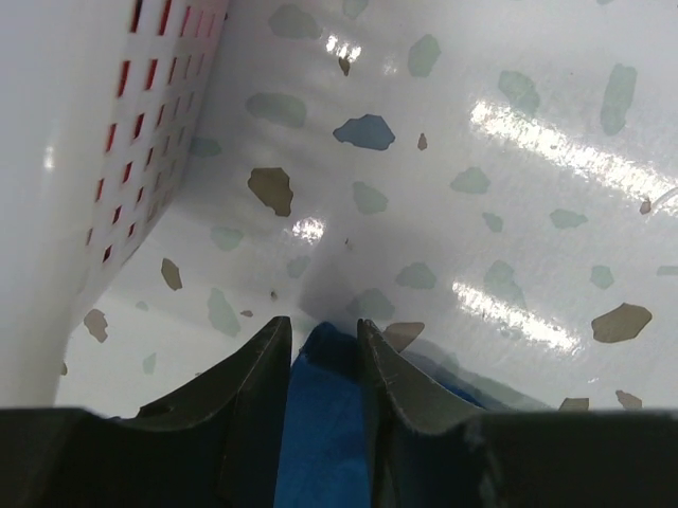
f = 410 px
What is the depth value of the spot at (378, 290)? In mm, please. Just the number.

154

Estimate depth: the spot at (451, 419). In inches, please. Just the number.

2.6

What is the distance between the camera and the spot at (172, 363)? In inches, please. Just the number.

7.3

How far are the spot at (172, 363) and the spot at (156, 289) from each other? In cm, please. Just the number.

3.7

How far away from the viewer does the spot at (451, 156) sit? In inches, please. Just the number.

5.2

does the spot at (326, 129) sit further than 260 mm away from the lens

No

